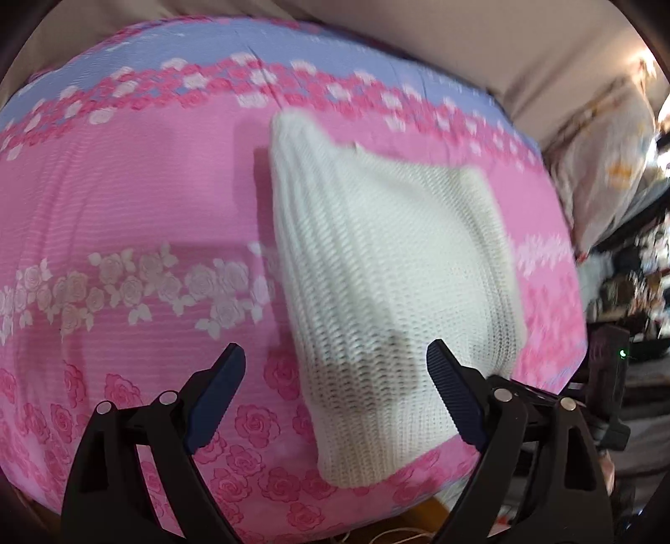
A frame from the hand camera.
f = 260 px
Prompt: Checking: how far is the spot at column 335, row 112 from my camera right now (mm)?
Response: 275

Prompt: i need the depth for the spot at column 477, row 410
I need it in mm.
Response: 66

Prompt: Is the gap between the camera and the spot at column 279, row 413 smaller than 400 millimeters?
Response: yes

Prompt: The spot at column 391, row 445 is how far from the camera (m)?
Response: 0.134

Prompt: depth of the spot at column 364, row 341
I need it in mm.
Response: 142

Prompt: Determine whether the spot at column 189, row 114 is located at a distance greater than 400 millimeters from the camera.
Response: no

